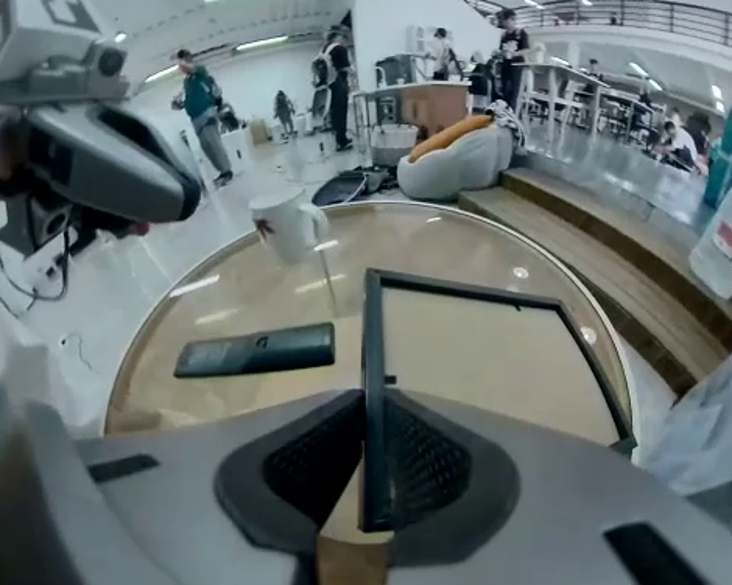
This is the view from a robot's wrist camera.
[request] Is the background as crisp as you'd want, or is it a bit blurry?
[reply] It's a bit blurry, and the people in the distance lack fine detail.
[request] From where this photo was taken, how far away is the remote near (256, 349), in centimetres? Don't use digits.
[reply] twenty centimetres
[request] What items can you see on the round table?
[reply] A white mug, a dark remote-like device and a black frame
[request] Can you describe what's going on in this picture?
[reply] A gripper is holding the edge of a dark, thin rectangular frame over a round table, with a white mug and a dark handheld device also on the table. Behind it is a large, bright indoor space with wooden steps, a pale beanbag-like seat and several people standing or sitting around.
[request] What depth does the camera see the surface at (332, 231) at, in centimetres? Don't use digits.
[reply] forty-two centimetres
